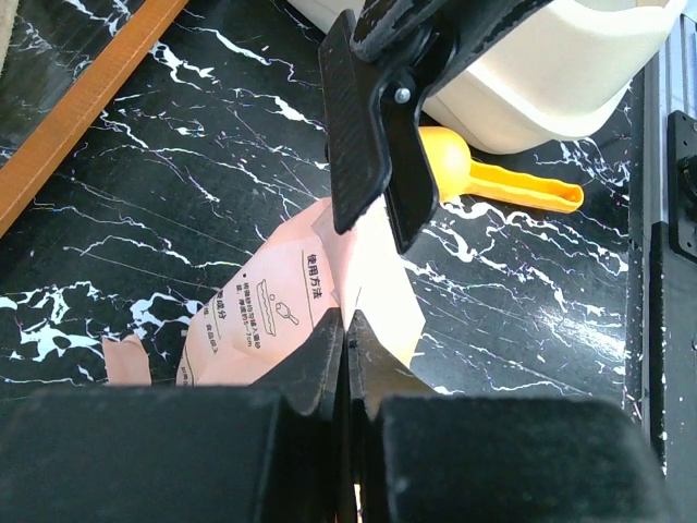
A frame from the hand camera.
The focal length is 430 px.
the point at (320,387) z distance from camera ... 0.08 metres
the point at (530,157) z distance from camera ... 0.42 metres
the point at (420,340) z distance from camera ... 0.32 metres
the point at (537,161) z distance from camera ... 0.42 metres
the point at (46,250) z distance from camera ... 0.26 metres
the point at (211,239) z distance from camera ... 0.29 metres
